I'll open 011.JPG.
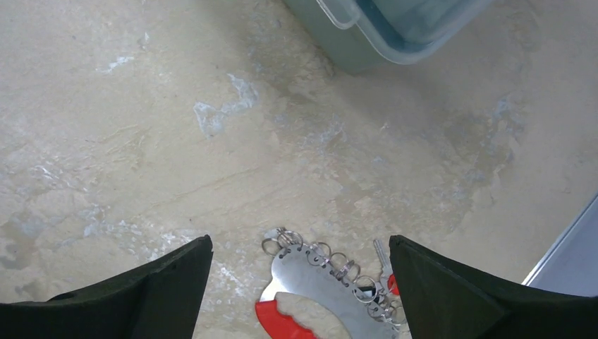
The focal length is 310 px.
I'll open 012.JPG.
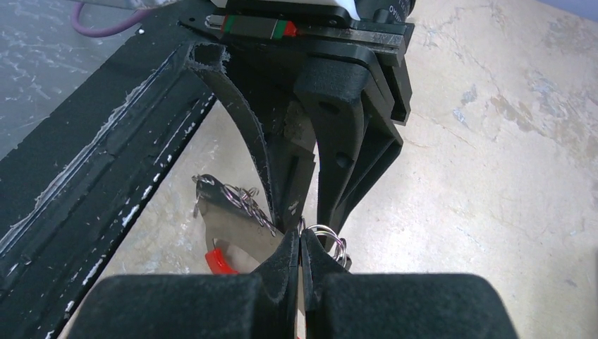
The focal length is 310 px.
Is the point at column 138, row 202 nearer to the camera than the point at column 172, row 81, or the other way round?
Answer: The point at column 138, row 202.
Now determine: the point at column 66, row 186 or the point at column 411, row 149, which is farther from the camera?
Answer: The point at column 411, row 149.
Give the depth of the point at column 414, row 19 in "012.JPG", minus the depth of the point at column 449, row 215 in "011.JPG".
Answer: 117 millimetres.
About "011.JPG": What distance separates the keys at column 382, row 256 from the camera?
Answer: 298 millimetres.
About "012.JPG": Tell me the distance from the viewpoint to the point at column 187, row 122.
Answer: 286 millimetres.
